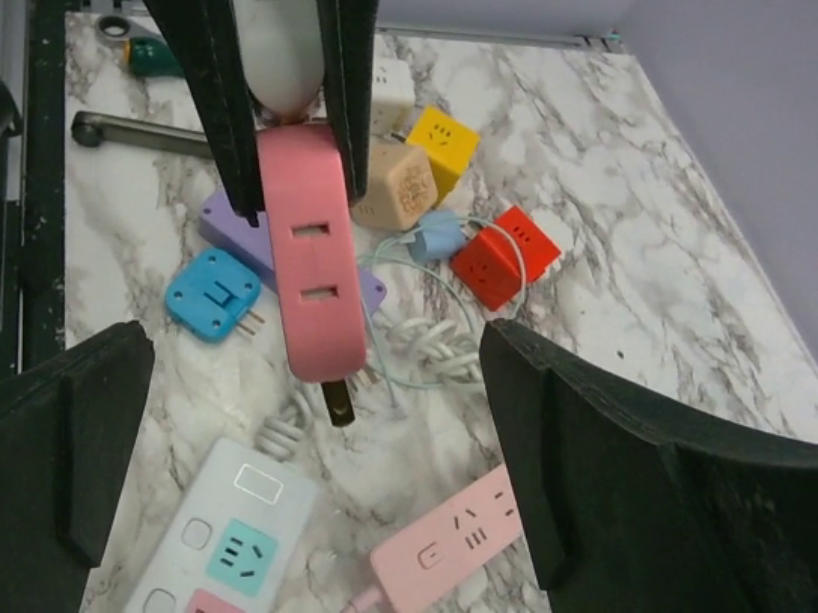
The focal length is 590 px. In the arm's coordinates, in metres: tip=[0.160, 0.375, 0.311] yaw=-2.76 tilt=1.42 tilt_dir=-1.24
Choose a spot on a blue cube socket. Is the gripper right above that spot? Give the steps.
Blue cube socket: at (213, 292)
Spot straight below the gripper: (315, 332)
Gap right in the picture ~ -0.011 m
Gap up in the picture ~ 0.148 m
Picture right, in the arm's axes = (cos(yaw), sin(yaw)) = (cos(-2.76), sin(-2.76)) = (-0.928, -0.372)
Picture up, in the arm's axes = (-sin(yaw), cos(yaw)) = (0.372, -0.928)
Move = gap right * picture right + gap up * picture up = -0.011 * (-0.928, -0.372) + 0.148 * (0.372, -0.928) = (0.065, -0.133) m
Target = tip + move = (0.160, 0.375) + (0.065, -0.133) = (0.225, 0.242) m
Distance to move = sqrt(0.065**2 + (-0.133)**2) = 0.148 m
Lined up (within 0.02 m)? 0.148 >= 0.02, so no
